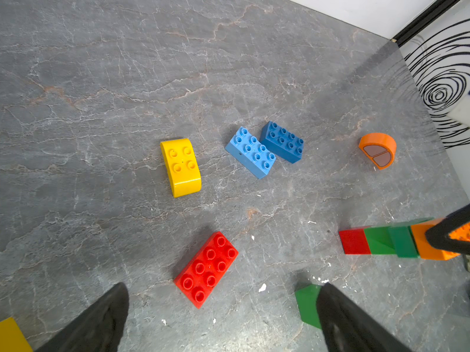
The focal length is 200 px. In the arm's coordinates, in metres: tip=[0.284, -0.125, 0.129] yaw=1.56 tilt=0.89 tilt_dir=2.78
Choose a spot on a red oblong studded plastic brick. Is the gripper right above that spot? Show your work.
Red oblong studded plastic brick: at (200, 276)
Spot straight below the gripper: (181, 272)
Error right in the picture ≈ 0.018 m
Error up in the picture ≈ -0.004 m
Picture right, in the arm's axes = (cos(yaw), sin(yaw)) = (cos(1.56), sin(1.56)) = (0.011, 1.000)
Picture up, in the arm's axes = (-sin(yaw), cos(yaw)) = (-1.000, 0.011)
Move = error right × picture right + error up × picture up = 0.018 × (0.011, 1.000) + (-0.004) × (-1.000, 0.011) = (0.004, 0.018) m
New position = tip + move = (0.284, -0.125) + (0.004, 0.018) = (0.288, -0.107) m
Distance to move = √(0.004² + 0.018²) = 0.018 m
Lined up (within 0.02 m)? 0.018 < 0.02, so yes
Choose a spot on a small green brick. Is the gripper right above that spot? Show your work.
Small green brick: at (307, 295)
Spot straight below the gripper: (181, 272)
Error right in the picture ≈ 0.147 m
Error up in the picture ≈ -0.027 m
Picture right, in the arm's axes = (cos(yaw), sin(yaw)) = (cos(1.56), sin(1.56)) = (0.011, 1.000)
Picture up, in the arm's axes = (-sin(yaw), cos(yaw)) = (-1.000, 0.011)
Move = error right × picture right + error up × picture up = 0.147 × (0.011, 1.000) + (-0.027) × (-1.000, 0.011) = (0.029, 0.147) m
New position = tip + move = (0.284, -0.125) + (0.029, 0.147) = (0.313, 0.022) m
Distance to move = √(0.029² + 0.147²) = 0.150 m
Lined up (within 0.02 m)? 0.150 ≥ 0.02, so no
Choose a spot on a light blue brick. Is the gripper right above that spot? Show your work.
Light blue brick: at (247, 149)
Spot straight below the gripper: (181, 272)
Error right in the picture ≈ 0.076 m
Error up in the picture ≈ 0.136 m
Picture right, in the arm's axes = (cos(yaw), sin(yaw)) = (cos(1.56), sin(1.56)) = (0.011, 1.000)
Picture up, in the arm's axes = (-sin(yaw), cos(yaw)) = (-1.000, 0.011)
Move = error right × picture right + error up × picture up = 0.076 × (0.011, 1.000) + 0.136 × (-1.000, 0.011) = (-0.135, 0.077) m
New position = tip + move = (0.284, -0.125) + (-0.135, 0.077) = (0.149, -0.048) m
Distance to move = √((-0.135)² + 0.077²) = 0.155 m
Lined up (within 0.02 m)? 0.155 ≥ 0.02, so no
